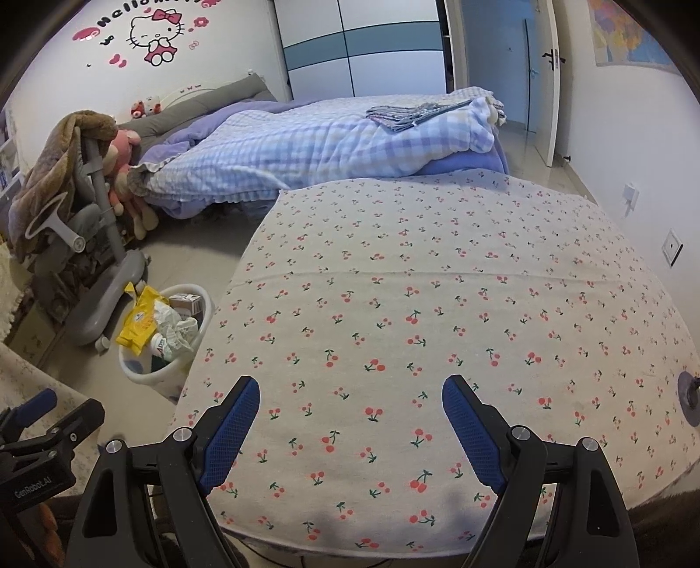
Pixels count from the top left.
nearer to lens (the surface at x=466, y=488 / the surface at x=154, y=446) = The surface at x=154, y=446
nearer to lens (the surface at x=441, y=343 / the surface at x=383, y=175) = The surface at x=441, y=343
nearer to lens (the surface at x=339, y=333 / the surface at x=146, y=326) = The surface at x=339, y=333
the surface at x=536, y=353 distance from lens = 21.3 cm
